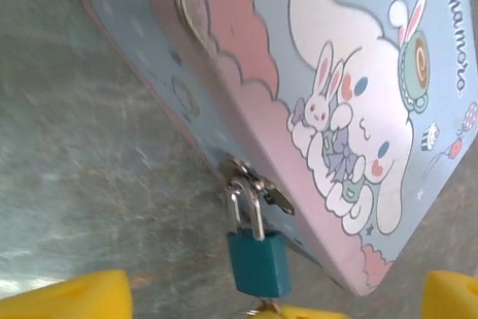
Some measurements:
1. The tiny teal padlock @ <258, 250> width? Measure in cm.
about 2.1 cm
